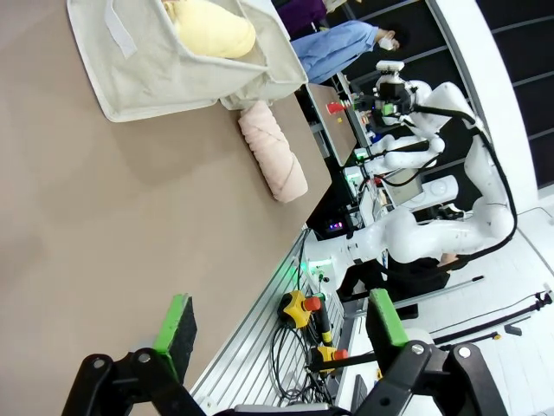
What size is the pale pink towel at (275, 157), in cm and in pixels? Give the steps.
Physical size ≈ 20.7 cm
Opposite edges: (251, 107), (295, 198)
Size in the image = √((295 − 251)² + (198 − 107)²) = 101 px
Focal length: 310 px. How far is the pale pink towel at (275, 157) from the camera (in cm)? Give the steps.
Depth = focal length × physical size ÷ size in the image = 310 × 20.7 ÷ 101 = 63.5 cm
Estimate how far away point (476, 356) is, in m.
0.083
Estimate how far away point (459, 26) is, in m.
3.051
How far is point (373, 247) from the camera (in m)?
0.976
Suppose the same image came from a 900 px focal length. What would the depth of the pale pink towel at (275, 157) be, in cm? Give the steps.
Depth = focal length × physical size ÷ size in the image = 900 × 20.7 ÷ 101 = 184.5 cm
